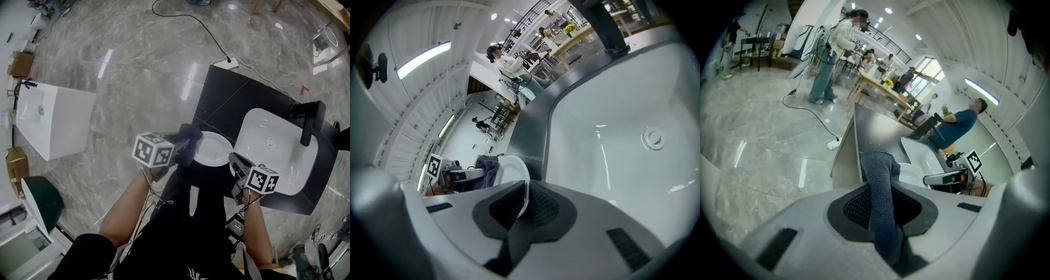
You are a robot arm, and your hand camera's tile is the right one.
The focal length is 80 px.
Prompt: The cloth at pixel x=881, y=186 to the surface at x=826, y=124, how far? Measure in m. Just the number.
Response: 1.268

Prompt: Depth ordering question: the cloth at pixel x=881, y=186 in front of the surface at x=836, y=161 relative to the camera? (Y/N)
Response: Y

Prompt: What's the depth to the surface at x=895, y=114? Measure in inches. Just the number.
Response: 126.8

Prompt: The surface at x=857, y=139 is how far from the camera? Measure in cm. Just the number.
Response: 19.0

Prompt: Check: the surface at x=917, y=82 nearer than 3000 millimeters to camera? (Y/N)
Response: N

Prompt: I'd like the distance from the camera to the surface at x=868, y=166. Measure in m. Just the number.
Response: 0.081

